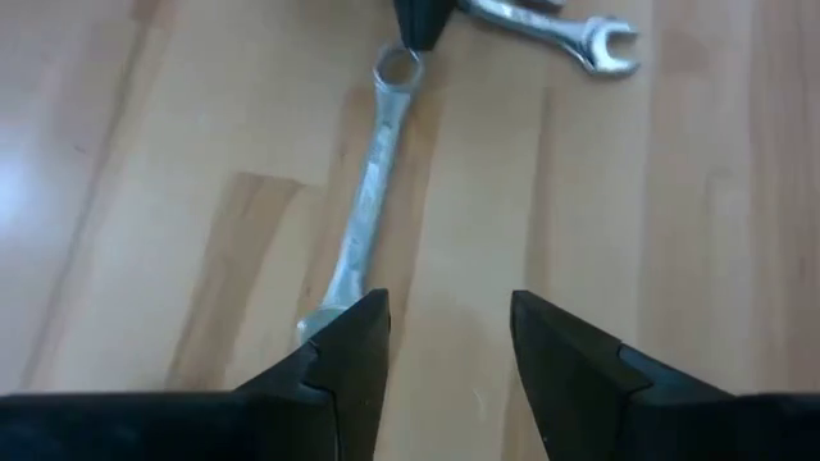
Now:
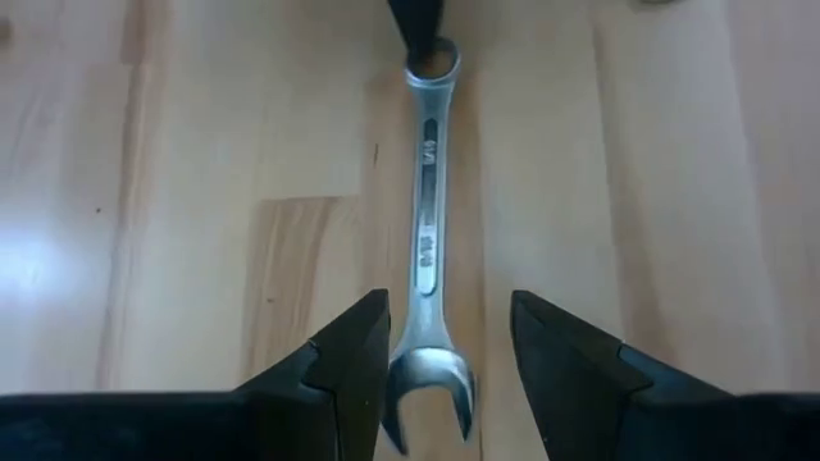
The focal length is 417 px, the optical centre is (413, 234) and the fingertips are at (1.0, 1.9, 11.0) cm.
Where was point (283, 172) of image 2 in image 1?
[259, 151]
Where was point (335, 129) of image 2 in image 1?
[310, 120]
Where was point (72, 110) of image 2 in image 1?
[73, 54]
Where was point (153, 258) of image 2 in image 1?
[123, 205]
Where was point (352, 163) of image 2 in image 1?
[321, 154]
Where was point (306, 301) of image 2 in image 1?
[254, 273]
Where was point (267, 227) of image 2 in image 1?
[234, 198]
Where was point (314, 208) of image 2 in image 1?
[280, 189]
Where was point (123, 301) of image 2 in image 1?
[87, 242]
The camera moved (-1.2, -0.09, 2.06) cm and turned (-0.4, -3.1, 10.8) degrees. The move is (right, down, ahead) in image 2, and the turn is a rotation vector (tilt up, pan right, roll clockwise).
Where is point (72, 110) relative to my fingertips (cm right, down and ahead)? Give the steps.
In image 1: (73, 54)
Lens distortion: small
With the camera's turn undone = (73, 54) rotated by (0.4, 3.1, -10.8) degrees = (82, 121)
Disparity in y = 121 - 110 = 11 px
Pixels from centre = 121 - 234 = -113 px
Depth = (focal length × move down - pixels from centre × move ahead) / disparity = (417 × (-0.09) - (-113) × 2.06) / 11 = (-37.53 - (-232.78)) / 11 = 195.25 / 11 = 17.8 cm
Right of the camera ≈ -14.8 cm
Down from the camera ≈ -5.4 cm
From the fingertips = (right, down, depth) - fingertips = (-14.8, -5.4, 17.8) - (1.0, 1.9, 11.0) = (-15.8, -7.3, 6.8) cm
Between the fingers? no
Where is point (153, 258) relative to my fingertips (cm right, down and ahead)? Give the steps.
In image 1: (123, 205)
Lens distortion: small
With the camera's turn undone = (123, 205) rotated by (0.4, 3.1, -10.8) degrees = (155, 254)
Disparity in y = 254 - 258 = -4 px, too small to triangulate
Depth by eye ≈ 15.8 cm
Right of the camera = (x - centre x) × depth / focal length = (153 - 413) × 15.8 / 417 = -9.9 cm
Down from the camera = (y - centre y) × depth / focal length = (258 - 234) × 15.8 / 417 = 0.9 cm
From the fingertips = (right, down, depth) - fingertips = (-9.9, 0.9, 15.8) - (1.0, 1.9, 11.0) = (-10.9, -1.0, 4.8) cm
Between the fingers? no
